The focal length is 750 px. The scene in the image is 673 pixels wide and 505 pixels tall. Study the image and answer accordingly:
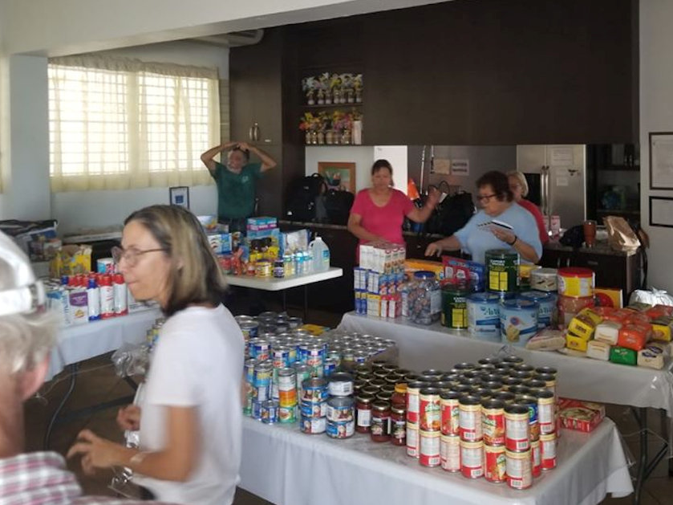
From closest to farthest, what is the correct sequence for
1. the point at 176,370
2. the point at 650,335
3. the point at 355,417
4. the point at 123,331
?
the point at 176,370
the point at 355,417
the point at 650,335
the point at 123,331

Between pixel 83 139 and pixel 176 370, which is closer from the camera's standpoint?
pixel 176 370

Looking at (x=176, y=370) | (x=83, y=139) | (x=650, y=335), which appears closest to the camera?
(x=176, y=370)

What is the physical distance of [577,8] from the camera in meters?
6.14

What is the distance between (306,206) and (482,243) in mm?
3871

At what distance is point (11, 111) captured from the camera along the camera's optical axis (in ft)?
20.4

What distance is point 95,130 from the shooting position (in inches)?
298

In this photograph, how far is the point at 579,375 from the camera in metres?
3.28

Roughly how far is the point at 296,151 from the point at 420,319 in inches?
194

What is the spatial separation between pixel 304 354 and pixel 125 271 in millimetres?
985

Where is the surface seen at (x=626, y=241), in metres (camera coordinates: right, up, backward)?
(2.33, 0.09, -5.99)

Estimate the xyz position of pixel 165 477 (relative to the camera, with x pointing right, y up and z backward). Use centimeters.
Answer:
(-40, -53, -178)

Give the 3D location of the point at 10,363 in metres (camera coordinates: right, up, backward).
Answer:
(-0.43, -0.15, -1.00)

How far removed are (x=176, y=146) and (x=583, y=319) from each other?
591cm

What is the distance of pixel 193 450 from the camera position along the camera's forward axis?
180 cm

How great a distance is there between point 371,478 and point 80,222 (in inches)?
231

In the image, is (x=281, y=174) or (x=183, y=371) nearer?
(x=183, y=371)

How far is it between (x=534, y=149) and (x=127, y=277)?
570 cm

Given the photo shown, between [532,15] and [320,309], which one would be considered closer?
[532,15]

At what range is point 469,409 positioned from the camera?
2199 mm

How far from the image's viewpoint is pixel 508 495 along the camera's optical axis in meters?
2.14

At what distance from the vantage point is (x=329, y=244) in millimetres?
7867

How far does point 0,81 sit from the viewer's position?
6289 mm
